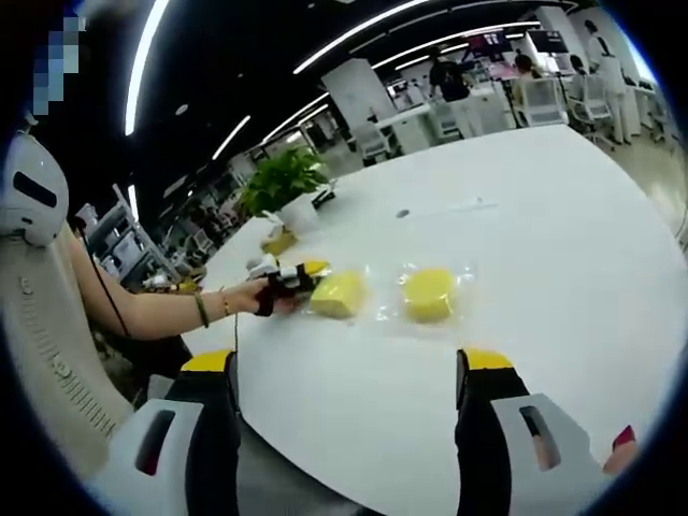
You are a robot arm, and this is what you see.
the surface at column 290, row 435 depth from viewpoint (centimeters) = 25.3
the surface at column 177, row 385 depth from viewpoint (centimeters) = 6.3
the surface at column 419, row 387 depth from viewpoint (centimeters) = 23.8
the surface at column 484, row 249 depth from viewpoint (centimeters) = 35.0
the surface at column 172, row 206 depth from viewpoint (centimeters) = 467.3
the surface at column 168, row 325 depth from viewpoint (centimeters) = 31.5
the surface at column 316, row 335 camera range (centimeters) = 40.8
